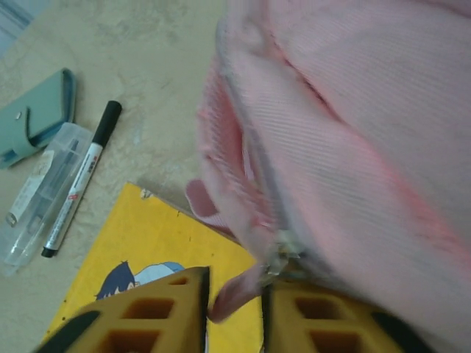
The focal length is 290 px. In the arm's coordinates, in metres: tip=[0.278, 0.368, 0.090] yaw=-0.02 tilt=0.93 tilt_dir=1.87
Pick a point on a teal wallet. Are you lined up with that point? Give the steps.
Teal wallet: at (37, 118)
Where the gripper would land if it went straight down: (239, 284)
Offset right in the picture ~ -0.240 m
Offset up in the picture ~ 0.164 m
Picture right, in the arm's axes = (cos(yaw), sin(yaw)) = (cos(-0.02), sin(-0.02)) = (1.000, -0.020)
Picture up, in the arm's axes = (-sin(yaw), cos(yaw)) = (0.020, 1.000)
Move = offset right * picture right + offset up * picture up = -0.240 * (1.000, -0.020) + 0.164 * (0.020, 1.000) = (-0.237, 0.169) m
Target = tip + move = (0.278, 0.368) + (-0.237, 0.169) = (0.041, 0.537) m
Length of the move = sqrt((-0.237)**2 + 0.169**2) = 0.291 m
Lined up (within 0.02 m)? 0.291 >= 0.02, so no
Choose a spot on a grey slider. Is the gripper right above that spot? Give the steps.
Grey slider: at (280, 254)
Where the gripper would land if it went straight down: (239, 284)
Offset right in the picture ~ 0.019 m
Offset up in the picture ~ 0.006 m
Picture right, in the arm's axes = (cos(yaw), sin(yaw)) = (cos(-0.02), sin(-0.02)) = (1.000, -0.020)
Picture up, in the arm's axes = (-sin(yaw), cos(yaw)) = (0.020, 1.000)
Move = offset right * picture right + offset up * picture up = 0.019 * (1.000, -0.020) + 0.006 * (0.020, 1.000) = (0.019, 0.006) m
Target = tip + move = (0.278, 0.368) + (0.019, 0.006) = (0.297, 0.374) m
Length of the move = sqrt(0.019**2 + 0.006**2) = 0.01992 m
Lined up (within 0.02 m)? 0.01992 < 0.02, so yes
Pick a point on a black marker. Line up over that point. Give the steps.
Black marker: at (81, 184)
Where the gripper would land if it went straight down: (239, 284)
Offset right in the picture ~ -0.173 m
Offset up in the picture ~ 0.087 m
Picture right, in the arm's axes = (cos(yaw), sin(yaw)) = (cos(-0.02), sin(-0.02)) = (1.000, -0.020)
Picture up, in the arm's axes = (-sin(yaw), cos(yaw)) = (0.020, 1.000)
Move = offset right * picture right + offset up * picture up = -0.173 * (1.000, -0.020) + 0.087 * (0.020, 1.000) = (-0.171, 0.090) m
Target = tip + move = (0.278, 0.368) + (-0.171, 0.090) = (0.107, 0.458) m
Length of the move = sqrt((-0.171)**2 + 0.090**2) = 0.193 m
Lined up before moving (within 0.02 m)? 0.193 >= 0.02, so no
